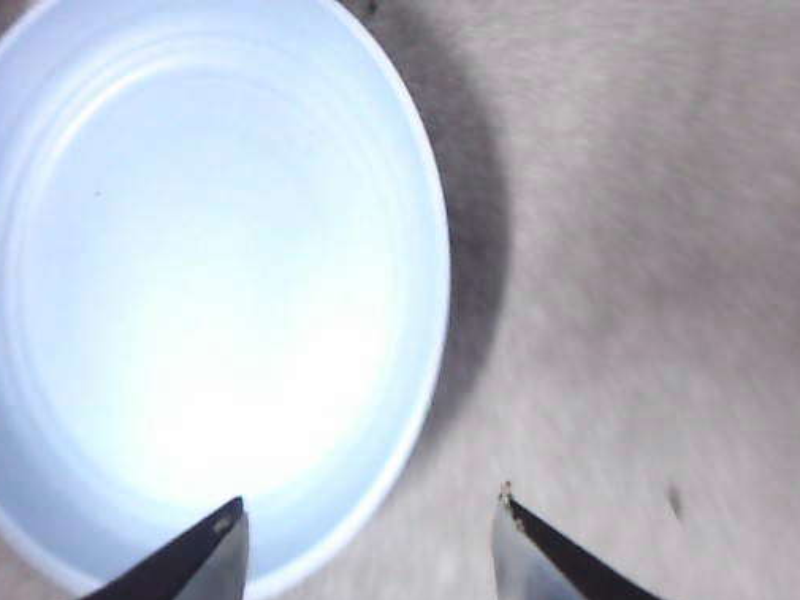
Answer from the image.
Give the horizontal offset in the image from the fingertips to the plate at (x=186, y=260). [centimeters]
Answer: left: 6.5 cm
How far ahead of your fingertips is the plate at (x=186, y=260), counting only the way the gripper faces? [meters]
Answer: 0.143 m
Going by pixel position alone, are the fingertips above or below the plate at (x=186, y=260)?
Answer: below
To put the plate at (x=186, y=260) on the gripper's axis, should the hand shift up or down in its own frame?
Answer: up
